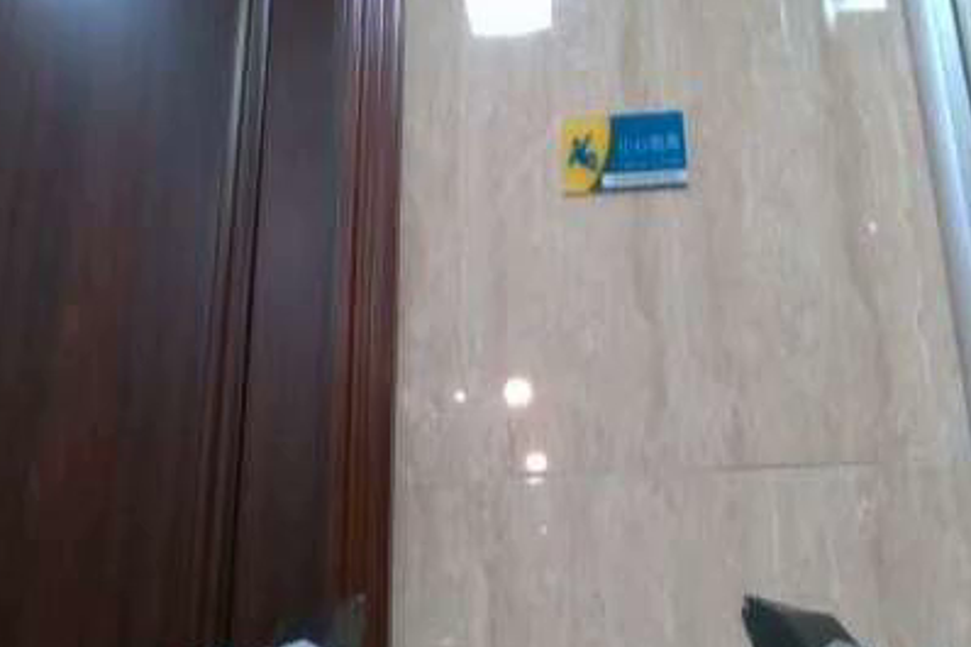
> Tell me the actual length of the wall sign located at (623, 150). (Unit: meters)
0.117 m
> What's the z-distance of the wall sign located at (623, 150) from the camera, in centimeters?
76.2 cm
